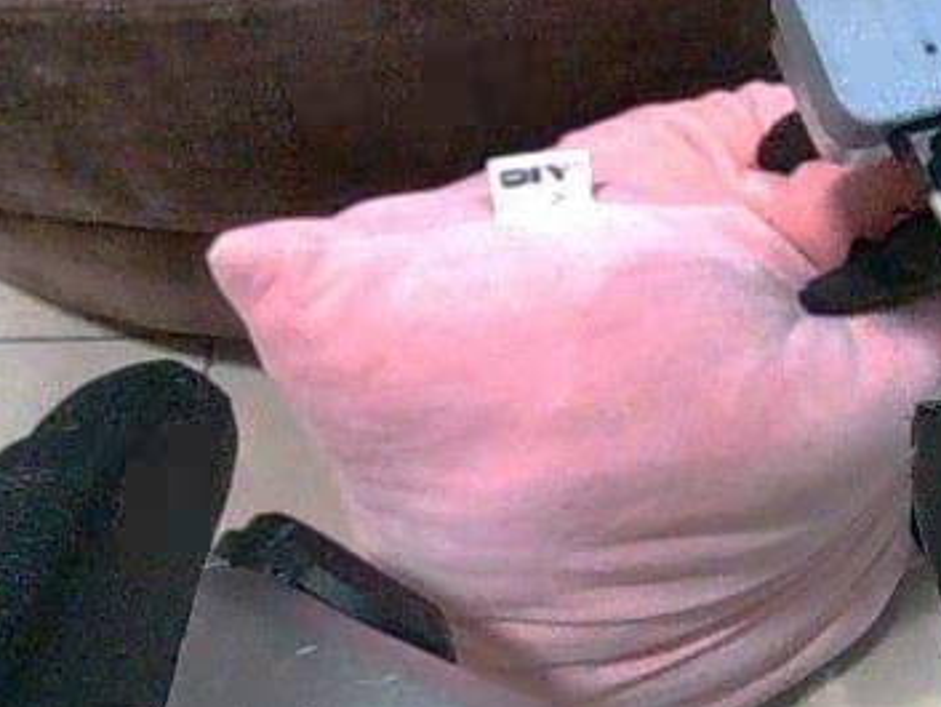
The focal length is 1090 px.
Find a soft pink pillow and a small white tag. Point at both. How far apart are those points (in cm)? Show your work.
Soft pink pillow: pixel (593, 430), depth ≈ 33.9 cm
Small white tag: pixel (539, 185), depth ≈ 32.8 cm
Difference in the image plane ≈ 7.7 cm
Depth difference = 33.9 − 32.8 = 1.1 cm
Straight-line distance = √(difference in the image plane² + depth difference²) = √(7.7² + 1.1²) = 7.8 cm
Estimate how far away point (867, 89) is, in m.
0.243
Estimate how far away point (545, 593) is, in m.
0.398
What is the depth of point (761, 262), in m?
0.335
